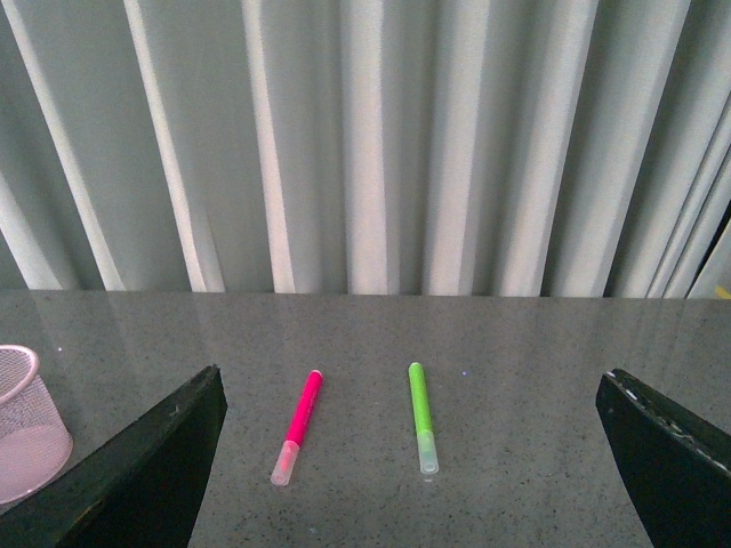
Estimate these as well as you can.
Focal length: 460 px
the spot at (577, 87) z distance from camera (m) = 0.501
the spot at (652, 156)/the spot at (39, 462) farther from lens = spot at (652, 156)
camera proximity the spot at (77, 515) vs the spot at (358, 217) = spot at (77, 515)
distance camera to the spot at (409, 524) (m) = 0.353
